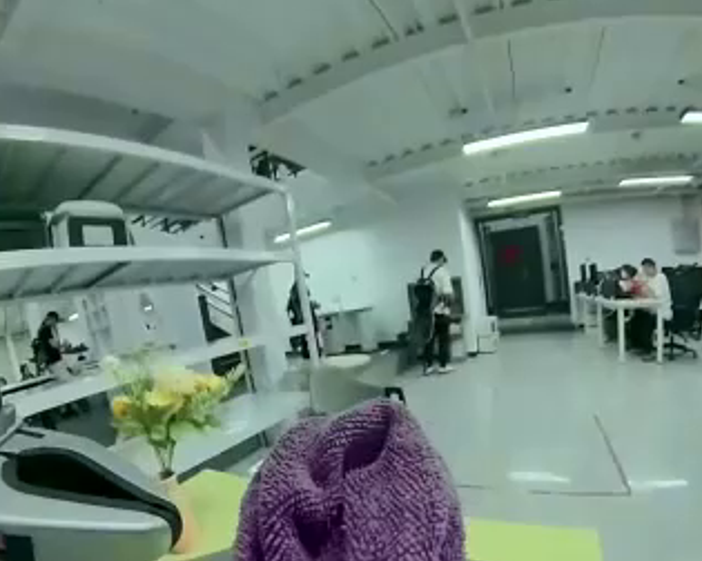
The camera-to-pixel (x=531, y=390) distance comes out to 3.10 m.
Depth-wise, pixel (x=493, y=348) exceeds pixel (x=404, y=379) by 0.87 m.
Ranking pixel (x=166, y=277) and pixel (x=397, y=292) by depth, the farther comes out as pixel (x=397, y=292).
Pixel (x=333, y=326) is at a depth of 5.61 m.
